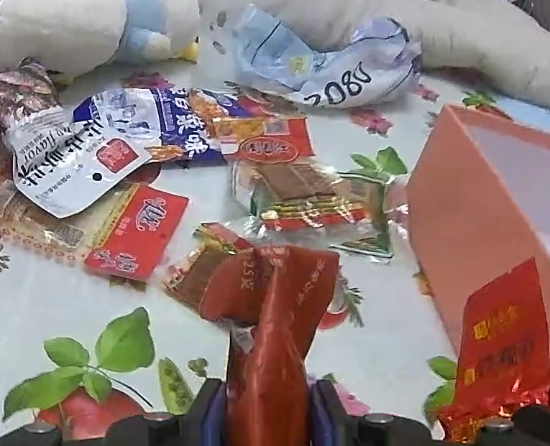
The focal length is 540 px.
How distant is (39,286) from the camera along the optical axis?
32.8 centimetres

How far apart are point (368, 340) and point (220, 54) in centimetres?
37.0

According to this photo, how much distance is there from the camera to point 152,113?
0.474 metres

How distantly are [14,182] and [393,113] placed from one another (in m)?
0.463

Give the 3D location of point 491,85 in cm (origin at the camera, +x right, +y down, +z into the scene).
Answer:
(36.4, -23.9, 84.3)

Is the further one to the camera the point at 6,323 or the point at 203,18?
the point at 203,18

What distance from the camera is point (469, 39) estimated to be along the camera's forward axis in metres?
0.787

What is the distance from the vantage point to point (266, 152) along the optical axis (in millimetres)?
496

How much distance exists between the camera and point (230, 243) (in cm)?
40.3

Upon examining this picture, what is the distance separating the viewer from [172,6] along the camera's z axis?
53.3 cm

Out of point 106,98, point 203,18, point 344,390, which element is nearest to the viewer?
point 344,390

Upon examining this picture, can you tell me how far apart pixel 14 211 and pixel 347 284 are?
0.257 metres

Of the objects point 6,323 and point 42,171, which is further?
point 42,171

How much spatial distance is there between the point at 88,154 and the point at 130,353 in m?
0.179

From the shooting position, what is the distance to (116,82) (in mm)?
543

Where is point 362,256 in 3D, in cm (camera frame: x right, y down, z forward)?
(7.2, 2.7, 44.1)

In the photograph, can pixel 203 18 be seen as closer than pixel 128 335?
No

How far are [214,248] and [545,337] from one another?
255 mm

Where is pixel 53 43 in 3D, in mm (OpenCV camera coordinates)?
(-204, -170, 453)

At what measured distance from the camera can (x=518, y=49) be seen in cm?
83.6

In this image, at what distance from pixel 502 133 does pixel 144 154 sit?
32.1 centimetres

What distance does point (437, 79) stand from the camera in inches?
31.72

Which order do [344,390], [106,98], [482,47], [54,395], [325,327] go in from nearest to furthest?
[54,395]
[344,390]
[325,327]
[106,98]
[482,47]
